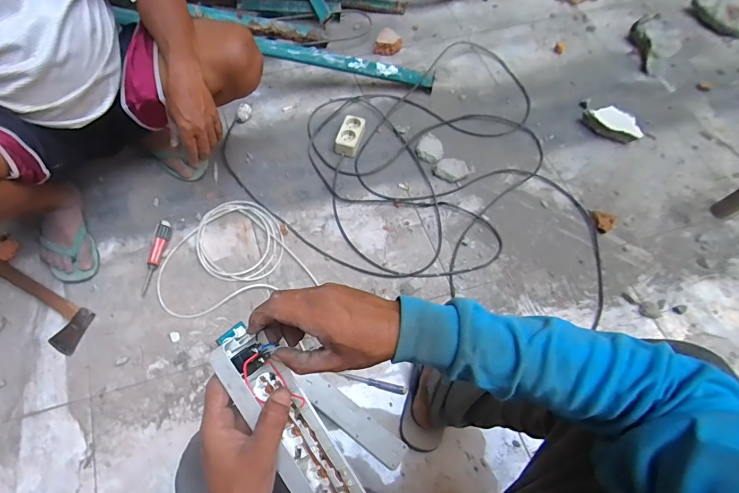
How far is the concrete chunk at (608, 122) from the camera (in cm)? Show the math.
Opposite edges: (582, 112), (643, 134)
Actual size across the line of sight ≈ 17.8 cm
Apparent size = √((643 − 582)² + (134 − 112)²) = 65 px
Focal length ≈ 400 px
Distance = focal length × actual size ÷ apparent size = 400 × 17.8 ÷ 65 = 109.5 cm
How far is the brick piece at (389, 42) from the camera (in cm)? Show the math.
Opposite edges: (374, 44), (403, 44)
Actual size across the line of sight ≈ 8.8 cm
Apparent size = 403 − 374 = 29 px
Distance = focal length × actual size ÷ apparent size = 400 × 8.8 ÷ 29 = 121.4 cm
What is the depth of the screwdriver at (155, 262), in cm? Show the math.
Opposite edges: (167, 221), (143, 297)
Actual size across the line of sight ≈ 18.3 cm
Apparent size = √((167 − 143)² + (297 − 221)²) = 80 px
Distance = focal length × actual size ÷ apparent size = 400 × 18.3 ÷ 80 = 91.5 cm
